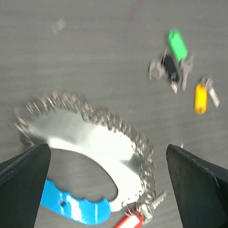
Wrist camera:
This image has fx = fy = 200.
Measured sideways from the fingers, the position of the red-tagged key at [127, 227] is 2.2cm right.
